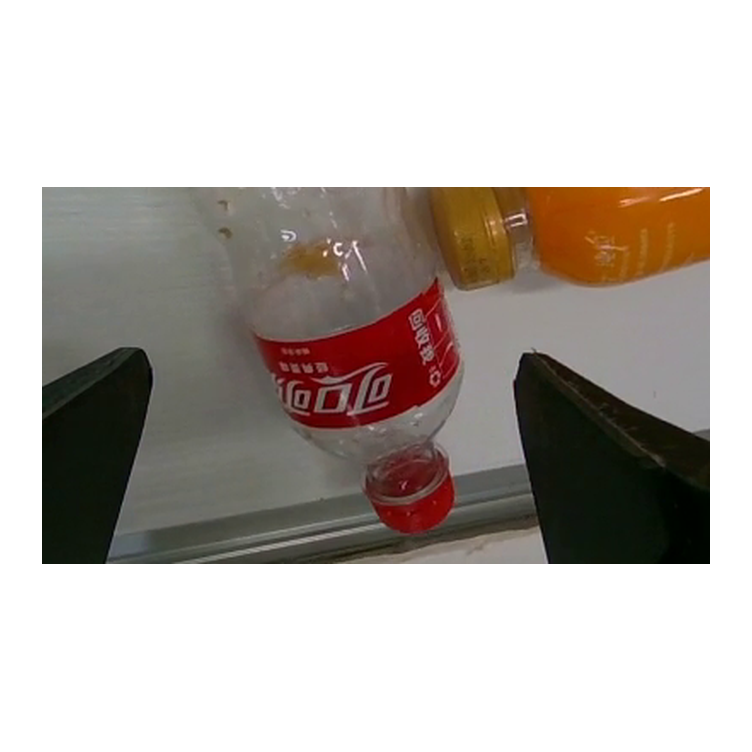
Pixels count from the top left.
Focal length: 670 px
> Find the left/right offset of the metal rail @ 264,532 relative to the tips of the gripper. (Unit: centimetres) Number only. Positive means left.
3.0
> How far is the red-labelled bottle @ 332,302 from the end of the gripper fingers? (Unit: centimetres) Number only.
3.3
